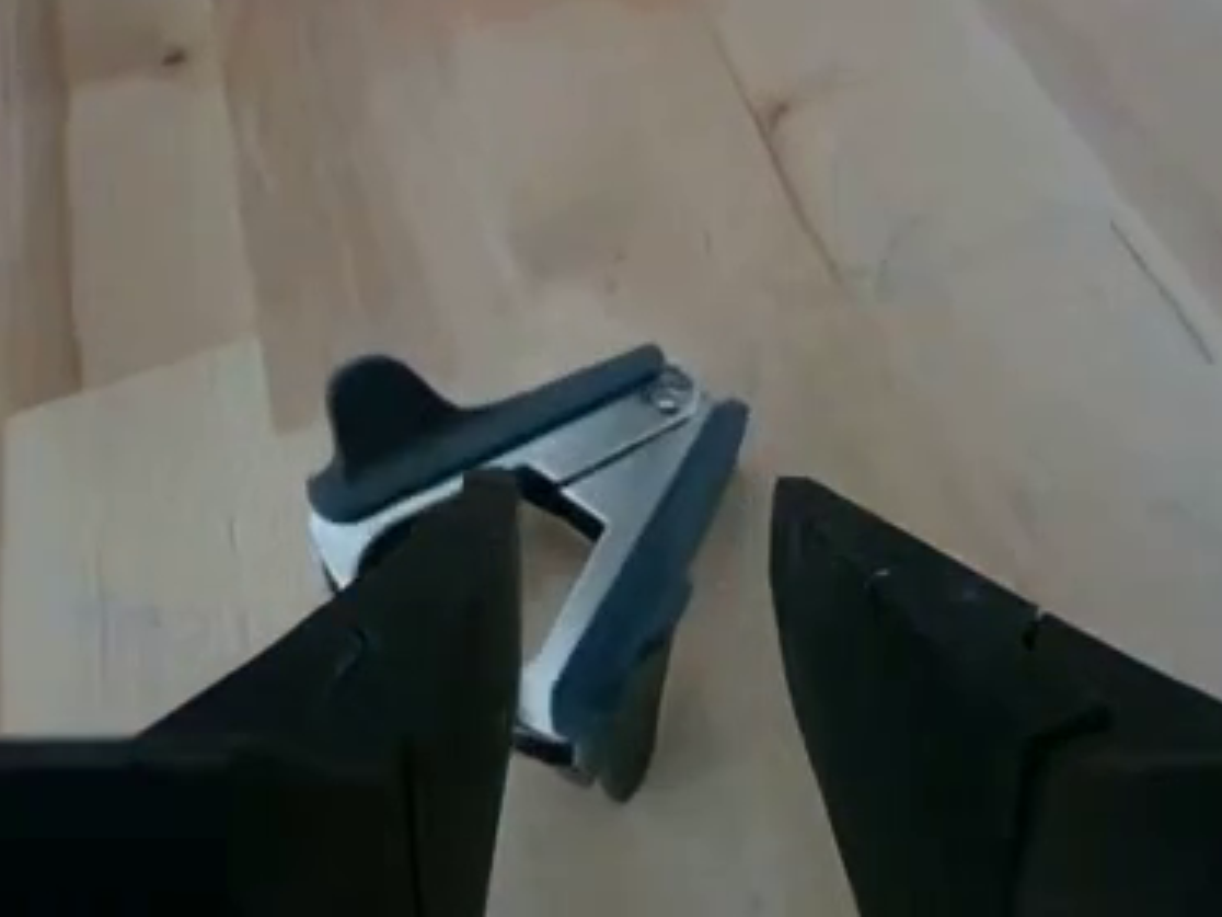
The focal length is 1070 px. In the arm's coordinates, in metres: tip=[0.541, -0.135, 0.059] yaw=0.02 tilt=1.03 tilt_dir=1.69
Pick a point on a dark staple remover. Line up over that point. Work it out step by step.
Dark staple remover: at (510, 442)
Spot straight below the gripper: (667, 608)
Gap right in the image ≈ -0.019 m
Gap up in the image ≈ 0.022 m
Image right, in the arm's axes = (cos(yaw), sin(yaw)) = (cos(0.02), sin(0.02)) = (1.000, 0.020)
Image up, in the arm's axes = (-sin(yaw), cos(yaw)) = (-0.020, 1.000)
Move = gap right × image right + gap up × image up = -0.019 × (1.000, 0.020) + 0.022 × (-0.020, 1.000) = (-0.019, 0.022) m
Goal = tip + move = (0.541, -0.135) + (-0.019, 0.022) = (0.522, -0.113) m
Length of the move = √((-0.019)² + 0.022²) = 0.029 m
Lined up before the move (within 0.02 m)? 0.029 ≥ 0.02, so no
